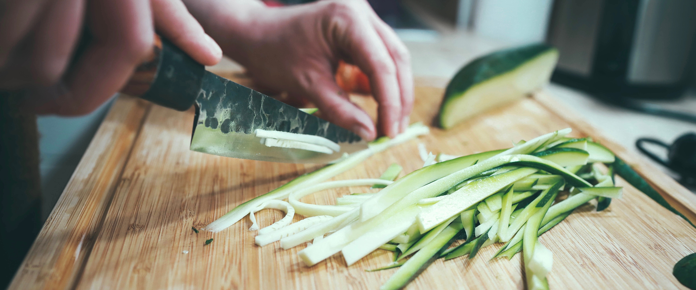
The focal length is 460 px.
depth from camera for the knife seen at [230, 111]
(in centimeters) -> Its depth is about 37.7 centimetres.
